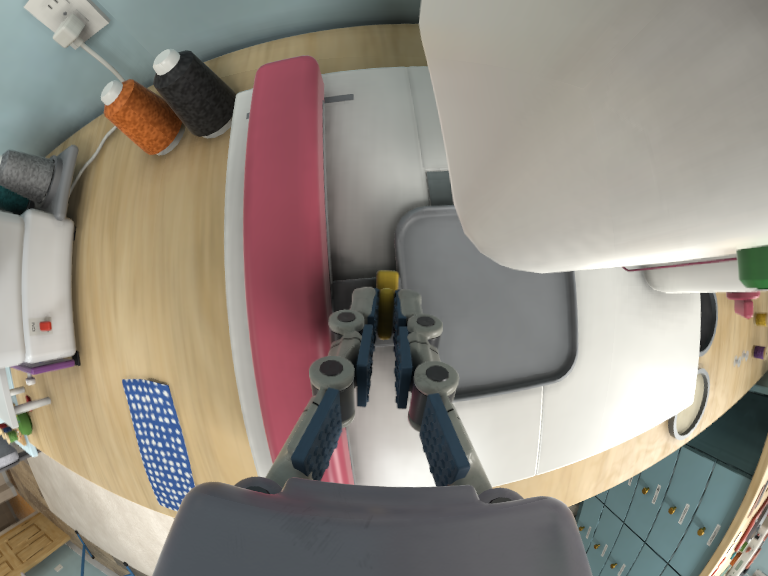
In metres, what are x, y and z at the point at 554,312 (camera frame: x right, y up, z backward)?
(0.116, -0.017, -0.178)

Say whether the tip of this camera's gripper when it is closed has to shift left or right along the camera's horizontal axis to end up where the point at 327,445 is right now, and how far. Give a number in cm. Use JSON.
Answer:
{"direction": "left", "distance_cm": 1.8}

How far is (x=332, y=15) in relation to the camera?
0.820 feet

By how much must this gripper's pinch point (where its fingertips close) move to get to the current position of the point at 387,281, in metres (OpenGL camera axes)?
(0.001, 0.021, -0.022)

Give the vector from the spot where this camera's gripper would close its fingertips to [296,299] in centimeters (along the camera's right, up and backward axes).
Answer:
(-4.4, 1.2, -0.2)

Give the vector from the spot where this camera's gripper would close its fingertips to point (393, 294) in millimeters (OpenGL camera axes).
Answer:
(4, 15, -7)

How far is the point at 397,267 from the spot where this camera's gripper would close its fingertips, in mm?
46

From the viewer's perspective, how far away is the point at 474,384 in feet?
0.581

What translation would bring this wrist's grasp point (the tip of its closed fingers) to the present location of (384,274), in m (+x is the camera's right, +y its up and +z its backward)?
(0.000, 0.025, -0.022)

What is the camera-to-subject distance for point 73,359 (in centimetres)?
24.6

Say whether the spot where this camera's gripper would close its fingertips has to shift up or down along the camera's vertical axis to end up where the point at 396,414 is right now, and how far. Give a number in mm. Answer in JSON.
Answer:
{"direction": "down", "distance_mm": 65}

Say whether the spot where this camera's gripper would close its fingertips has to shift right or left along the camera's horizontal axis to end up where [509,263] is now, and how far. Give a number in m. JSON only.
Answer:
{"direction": "right", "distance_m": 0.030}

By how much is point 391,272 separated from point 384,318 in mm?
29

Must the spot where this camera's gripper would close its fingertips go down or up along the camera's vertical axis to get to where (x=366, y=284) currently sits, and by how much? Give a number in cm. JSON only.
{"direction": "up", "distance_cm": 2.0}

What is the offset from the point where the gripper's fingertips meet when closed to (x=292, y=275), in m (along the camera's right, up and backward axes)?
(-0.046, 0.024, -0.002)

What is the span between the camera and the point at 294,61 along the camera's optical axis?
0.473ft

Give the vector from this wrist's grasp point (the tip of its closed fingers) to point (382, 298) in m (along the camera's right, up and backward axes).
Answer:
(-0.001, 0.013, -0.006)

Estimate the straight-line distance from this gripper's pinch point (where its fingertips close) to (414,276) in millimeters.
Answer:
50

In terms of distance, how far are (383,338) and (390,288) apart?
3.0cm
